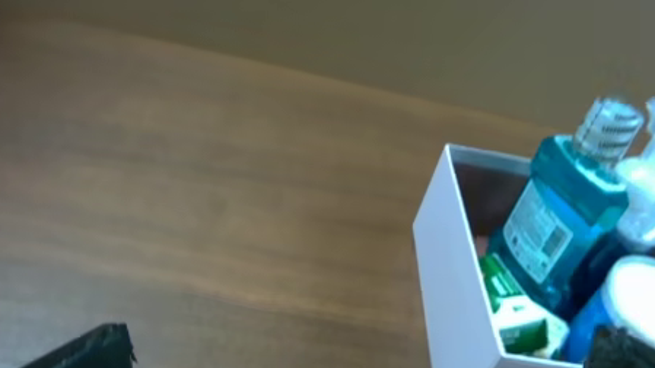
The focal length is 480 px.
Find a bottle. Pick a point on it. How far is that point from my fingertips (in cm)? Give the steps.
Where the fingertips would meet: pixel (356, 348), depth ~ 9.5 cm
Bottle: pixel (572, 202), depth ~ 31.3 cm
Ahead = object depth - fingertip depth = 31.3 - 9.5 = 21.8 cm
Right of the fingertips ~ 14.1 cm
Down from the fingertips ~ -1.9 cm
Distance = sqrt(ahead**2 + right**2 + down**2) = sqrt(21.8**2 + 14.1**2 + (-1.9)**2) = 26.0 cm
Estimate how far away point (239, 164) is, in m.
0.448
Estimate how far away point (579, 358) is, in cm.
32.4
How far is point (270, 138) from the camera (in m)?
0.495
